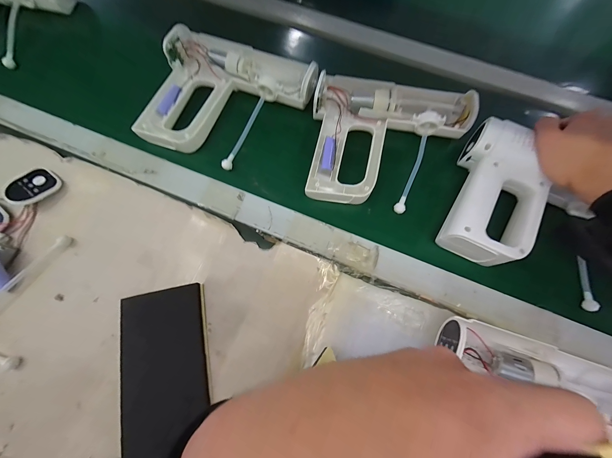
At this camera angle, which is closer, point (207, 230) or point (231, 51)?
point (207, 230)

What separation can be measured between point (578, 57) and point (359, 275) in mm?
870

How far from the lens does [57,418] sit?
11.66 inches

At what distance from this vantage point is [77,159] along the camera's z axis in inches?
14.83

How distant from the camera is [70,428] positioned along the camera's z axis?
29.5 cm

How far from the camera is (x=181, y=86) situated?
397mm

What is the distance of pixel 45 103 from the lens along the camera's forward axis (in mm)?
540

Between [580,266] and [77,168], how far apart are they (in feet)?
2.17

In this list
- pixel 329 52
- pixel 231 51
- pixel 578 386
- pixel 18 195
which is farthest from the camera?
pixel 329 52

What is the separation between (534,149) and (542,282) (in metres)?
0.17

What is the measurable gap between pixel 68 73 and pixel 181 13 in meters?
0.35

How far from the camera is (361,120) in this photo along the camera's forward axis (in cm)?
37.9

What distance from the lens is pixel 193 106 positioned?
0.39m

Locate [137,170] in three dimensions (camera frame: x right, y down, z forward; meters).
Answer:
(-0.232, -0.080, 0.378)

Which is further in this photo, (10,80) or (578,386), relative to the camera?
(10,80)

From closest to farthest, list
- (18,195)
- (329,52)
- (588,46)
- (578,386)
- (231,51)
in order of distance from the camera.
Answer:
(578,386) → (18,195) → (231,51) → (329,52) → (588,46)

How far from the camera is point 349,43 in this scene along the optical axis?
470mm

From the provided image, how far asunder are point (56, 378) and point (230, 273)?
0.704ft

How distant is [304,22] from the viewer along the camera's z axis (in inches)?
17.57

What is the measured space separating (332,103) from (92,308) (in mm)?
404

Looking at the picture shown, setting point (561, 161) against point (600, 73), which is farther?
point (600, 73)

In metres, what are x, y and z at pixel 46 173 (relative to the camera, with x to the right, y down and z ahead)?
(-0.351, -0.076, 0.371)

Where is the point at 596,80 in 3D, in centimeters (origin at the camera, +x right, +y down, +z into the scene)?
(73.5, -37.6, 69.4)
